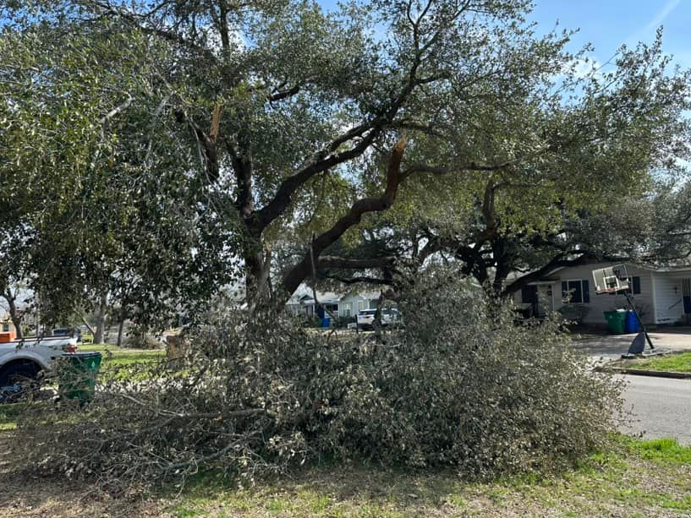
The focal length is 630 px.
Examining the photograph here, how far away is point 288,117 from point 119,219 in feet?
17.2

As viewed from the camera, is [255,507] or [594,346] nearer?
[255,507]

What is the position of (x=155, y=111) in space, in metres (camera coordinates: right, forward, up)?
(-2.07, 6.84, 1.61)

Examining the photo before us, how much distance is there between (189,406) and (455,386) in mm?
2747

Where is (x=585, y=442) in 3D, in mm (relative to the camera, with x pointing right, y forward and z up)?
(2451, 6383, -1874)

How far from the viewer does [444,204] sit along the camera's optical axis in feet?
43.2

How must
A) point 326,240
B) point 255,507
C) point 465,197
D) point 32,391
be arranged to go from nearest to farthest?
point 255,507, point 32,391, point 326,240, point 465,197

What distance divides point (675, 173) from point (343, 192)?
1393 cm

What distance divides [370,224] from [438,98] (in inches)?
213

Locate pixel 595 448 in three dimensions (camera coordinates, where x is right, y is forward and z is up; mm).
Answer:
(2617, 6562, -1988)

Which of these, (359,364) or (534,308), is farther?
(534,308)

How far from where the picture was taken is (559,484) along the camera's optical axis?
5592 mm

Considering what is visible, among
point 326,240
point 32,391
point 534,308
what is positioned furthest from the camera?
point 534,308

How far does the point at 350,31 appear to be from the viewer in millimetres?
10537

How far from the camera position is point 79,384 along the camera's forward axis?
7.40 m

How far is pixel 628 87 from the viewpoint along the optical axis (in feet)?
33.6

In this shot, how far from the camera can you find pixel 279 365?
684 centimetres

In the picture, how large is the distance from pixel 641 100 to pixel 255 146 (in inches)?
250

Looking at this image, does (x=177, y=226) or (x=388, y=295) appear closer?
(x=177, y=226)

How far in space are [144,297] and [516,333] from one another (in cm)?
433

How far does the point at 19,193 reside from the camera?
5881mm

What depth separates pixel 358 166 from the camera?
42.1 feet

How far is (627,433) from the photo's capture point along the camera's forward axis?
762 cm
